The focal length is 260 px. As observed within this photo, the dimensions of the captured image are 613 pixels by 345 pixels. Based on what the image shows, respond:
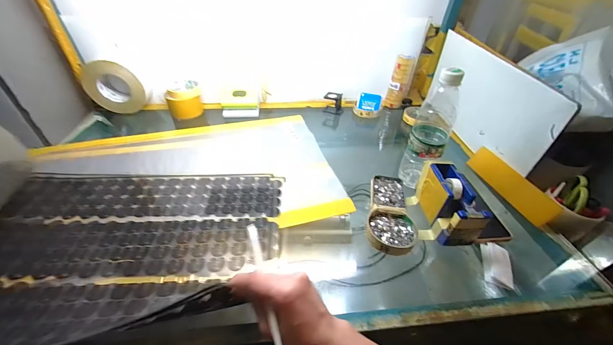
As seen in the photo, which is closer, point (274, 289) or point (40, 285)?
point (274, 289)

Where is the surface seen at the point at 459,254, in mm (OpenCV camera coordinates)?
(380, 205, 642)

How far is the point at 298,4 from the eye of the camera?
763 mm

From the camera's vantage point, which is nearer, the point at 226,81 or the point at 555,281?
the point at 555,281

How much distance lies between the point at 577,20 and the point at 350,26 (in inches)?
20.24

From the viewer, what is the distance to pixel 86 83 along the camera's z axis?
66.9 cm

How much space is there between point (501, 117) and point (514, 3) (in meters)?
0.417

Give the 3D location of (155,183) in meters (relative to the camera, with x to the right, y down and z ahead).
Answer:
(-0.298, 0.022, 0.510)

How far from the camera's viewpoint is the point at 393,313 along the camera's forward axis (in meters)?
0.345

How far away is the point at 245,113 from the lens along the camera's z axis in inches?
29.13

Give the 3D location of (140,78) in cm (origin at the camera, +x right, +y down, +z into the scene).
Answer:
(-46.4, -26.2, 72.3)

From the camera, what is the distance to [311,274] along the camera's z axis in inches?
21.65

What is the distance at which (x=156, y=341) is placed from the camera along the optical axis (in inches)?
12.61

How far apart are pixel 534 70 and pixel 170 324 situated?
0.818 meters

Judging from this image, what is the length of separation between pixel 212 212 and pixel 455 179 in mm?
421

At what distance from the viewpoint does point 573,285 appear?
0.405 metres

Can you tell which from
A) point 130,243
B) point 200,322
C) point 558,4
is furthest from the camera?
point 558,4

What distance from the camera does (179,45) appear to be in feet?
2.451

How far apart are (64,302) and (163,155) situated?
12.34 inches

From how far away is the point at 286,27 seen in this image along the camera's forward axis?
78.5 centimetres

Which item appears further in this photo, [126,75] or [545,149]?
[126,75]

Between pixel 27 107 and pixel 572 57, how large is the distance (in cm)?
140.7

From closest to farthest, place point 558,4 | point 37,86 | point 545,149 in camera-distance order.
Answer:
point 545,149 < point 558,4 < point 37,86
